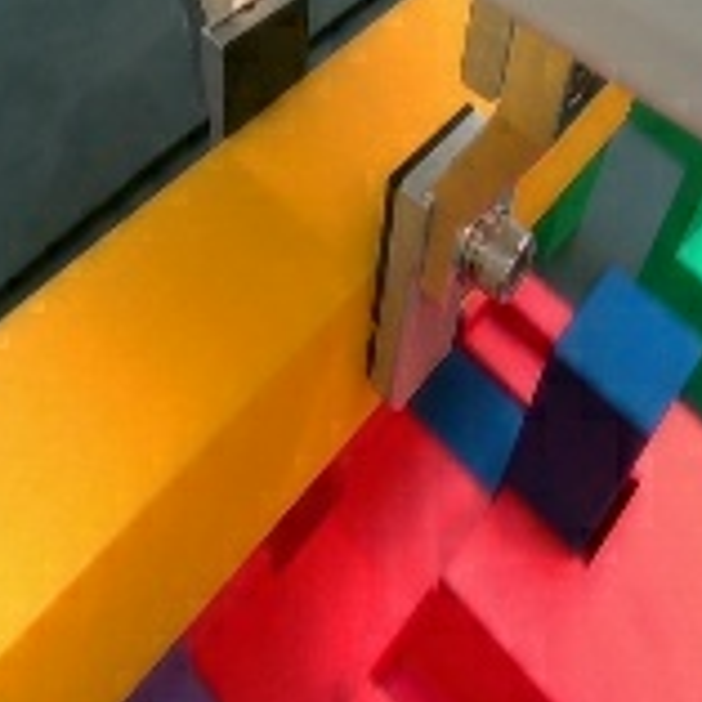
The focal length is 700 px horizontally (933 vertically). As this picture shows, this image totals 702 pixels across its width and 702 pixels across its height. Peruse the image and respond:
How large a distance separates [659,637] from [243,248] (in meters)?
0.17

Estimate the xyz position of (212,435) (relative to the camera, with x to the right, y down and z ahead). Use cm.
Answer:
(-2.0, 0.9, 10.0)

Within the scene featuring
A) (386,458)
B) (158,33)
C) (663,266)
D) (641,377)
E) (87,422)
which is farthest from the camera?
(158,33)

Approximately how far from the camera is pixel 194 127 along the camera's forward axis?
0.38 metres

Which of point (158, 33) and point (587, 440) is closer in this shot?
point (587, 440)

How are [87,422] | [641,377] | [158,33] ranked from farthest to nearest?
[158,33] → [641,377] → [87,422]

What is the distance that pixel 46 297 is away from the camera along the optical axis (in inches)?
4.23

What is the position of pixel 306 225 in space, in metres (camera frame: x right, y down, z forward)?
(-0.008, -0.016, 0.123)

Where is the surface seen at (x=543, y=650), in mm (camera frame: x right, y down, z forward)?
(57, 67, 210)

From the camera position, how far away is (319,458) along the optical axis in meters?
0.13

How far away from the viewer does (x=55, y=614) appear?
85 mm

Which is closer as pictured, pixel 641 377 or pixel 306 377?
pixel 306 377

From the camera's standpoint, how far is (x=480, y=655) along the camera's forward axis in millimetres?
221

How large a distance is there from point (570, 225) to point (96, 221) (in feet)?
0.77

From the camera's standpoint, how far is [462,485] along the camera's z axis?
245mm

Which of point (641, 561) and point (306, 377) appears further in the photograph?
point (641, 561)

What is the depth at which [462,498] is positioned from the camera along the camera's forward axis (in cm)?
24.3

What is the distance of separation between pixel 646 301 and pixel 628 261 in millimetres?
172

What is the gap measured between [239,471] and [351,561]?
12.6 cm

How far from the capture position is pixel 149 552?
0.322 feet

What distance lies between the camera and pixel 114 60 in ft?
1.14

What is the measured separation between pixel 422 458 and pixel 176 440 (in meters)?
0.16
